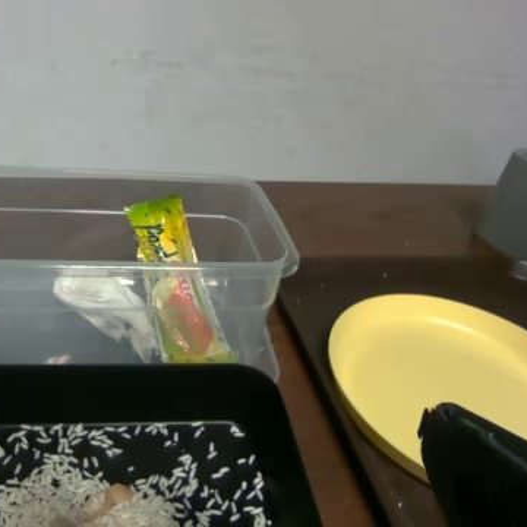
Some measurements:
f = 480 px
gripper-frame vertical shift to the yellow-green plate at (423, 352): 14.9 cm down
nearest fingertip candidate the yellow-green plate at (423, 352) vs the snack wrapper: The snack wrapper
